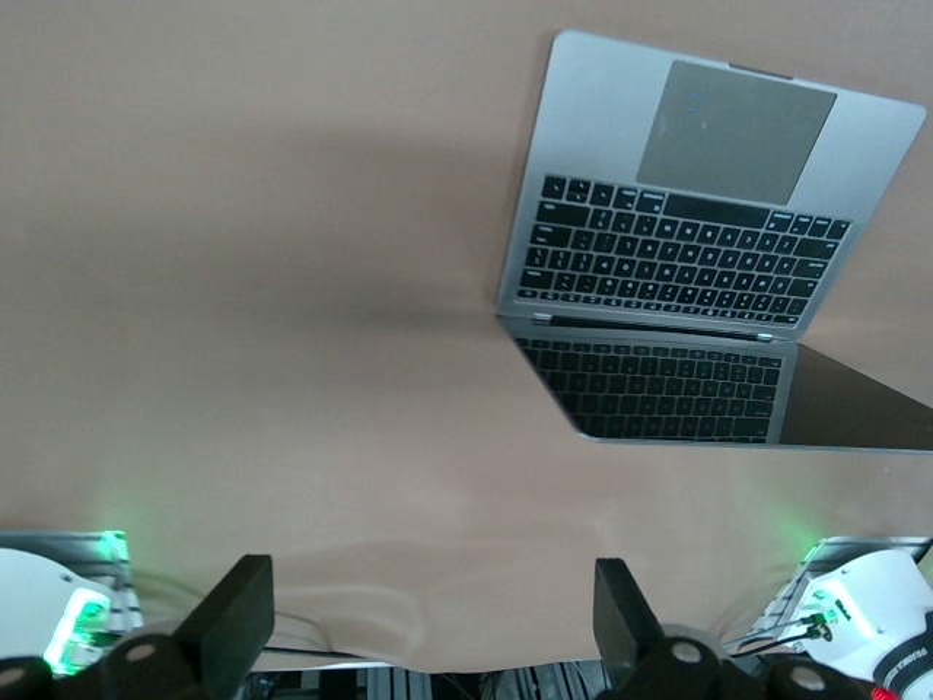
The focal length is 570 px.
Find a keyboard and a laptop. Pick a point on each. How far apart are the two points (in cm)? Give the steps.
Keyboard: at (617, 247), depth: about 45.0 cm
Laptop: at (701, 193), depth: about 43.6 cm
Offset across the image: about 7.4 cm
Depth offset = 45.0 - 43.6 = 1.4 cm
Total distance = sqrt(offset across the image^2 + depth offset^2) = sqrt(7.4^2 + 1.4^2) = 7.5 cm
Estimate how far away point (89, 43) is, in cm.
33.0
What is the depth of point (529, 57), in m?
0.37
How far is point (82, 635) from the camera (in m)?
0.58
